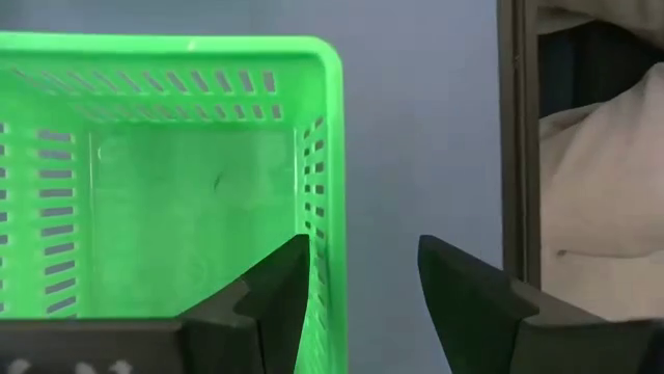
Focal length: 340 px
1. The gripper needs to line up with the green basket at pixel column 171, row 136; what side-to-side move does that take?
Left by 8.3 centimeters
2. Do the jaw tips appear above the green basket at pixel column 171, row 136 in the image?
No
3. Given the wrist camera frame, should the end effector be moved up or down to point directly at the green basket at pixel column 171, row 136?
Up
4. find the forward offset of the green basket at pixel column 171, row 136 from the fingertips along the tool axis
Around 5.2 centimeters
